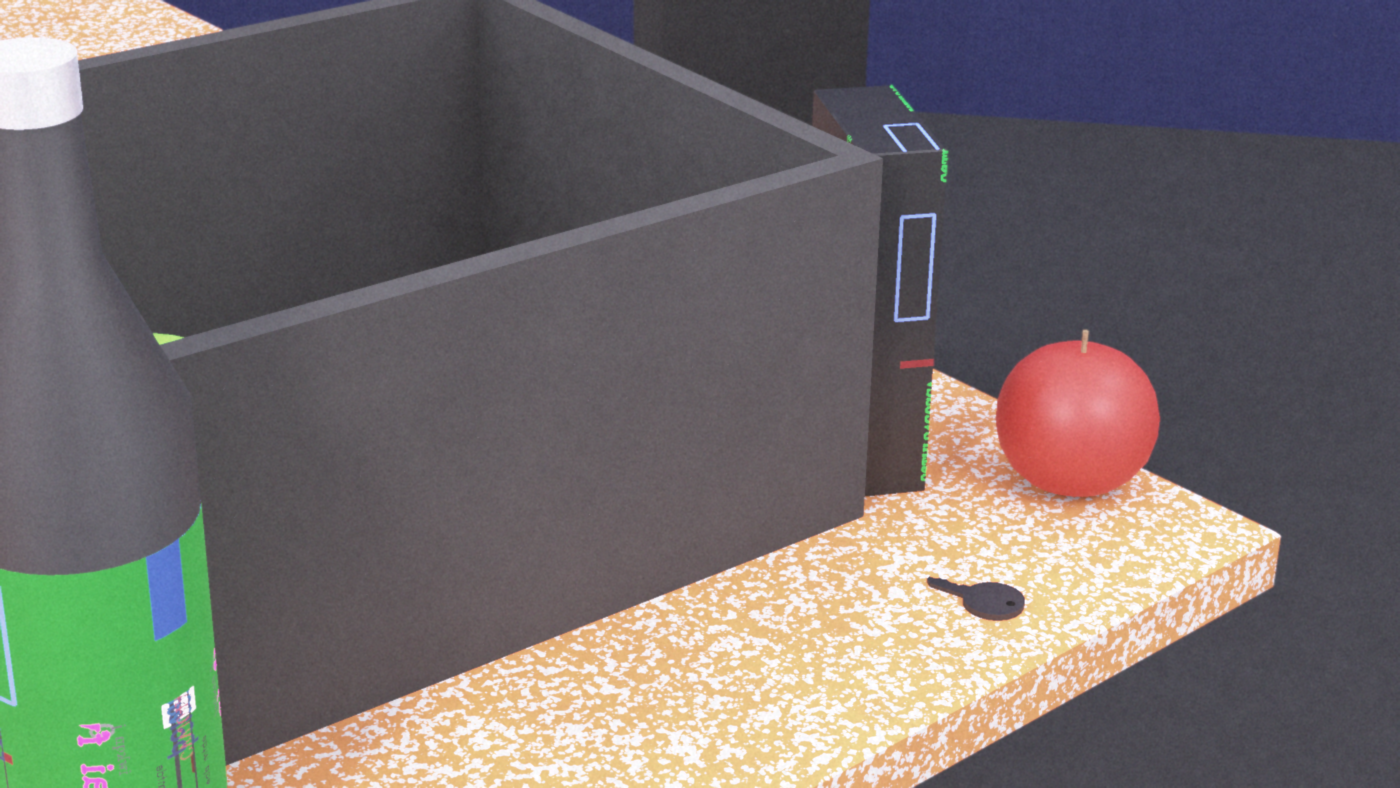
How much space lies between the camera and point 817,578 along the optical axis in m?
1.00

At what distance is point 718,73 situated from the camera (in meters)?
2.46

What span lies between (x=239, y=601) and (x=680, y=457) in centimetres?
19.9

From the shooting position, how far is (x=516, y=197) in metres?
1.19

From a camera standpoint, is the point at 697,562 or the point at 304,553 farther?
the point at 697,562

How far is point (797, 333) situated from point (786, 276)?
2.9 cm

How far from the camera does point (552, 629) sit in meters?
0.96

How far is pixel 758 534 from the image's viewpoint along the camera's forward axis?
1.01 meters

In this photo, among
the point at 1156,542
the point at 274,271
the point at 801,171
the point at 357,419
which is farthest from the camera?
the point at 274,271

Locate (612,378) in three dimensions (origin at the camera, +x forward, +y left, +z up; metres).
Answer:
(0.927, 0.034, 0.006)

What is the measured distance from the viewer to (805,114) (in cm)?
257.6

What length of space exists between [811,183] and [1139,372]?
0.639 feet

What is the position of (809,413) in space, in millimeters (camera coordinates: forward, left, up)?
(1004, -46, -8)

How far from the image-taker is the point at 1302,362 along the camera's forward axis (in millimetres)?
2907

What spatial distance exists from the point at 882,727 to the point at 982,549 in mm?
144

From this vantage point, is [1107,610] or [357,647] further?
[1107,610]

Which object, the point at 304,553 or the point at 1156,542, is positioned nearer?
the point at 304,553

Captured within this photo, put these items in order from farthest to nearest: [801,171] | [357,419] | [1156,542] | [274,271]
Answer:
1. [274,271]
2. [1156,542]
3. [801,171]
4. [357,419]

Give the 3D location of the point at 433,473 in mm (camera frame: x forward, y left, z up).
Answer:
(889, 100, -30)

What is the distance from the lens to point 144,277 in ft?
3.65

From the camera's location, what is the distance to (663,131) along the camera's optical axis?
3.519 ft

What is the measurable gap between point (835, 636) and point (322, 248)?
1.179 feet

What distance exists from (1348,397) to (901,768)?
2.04m
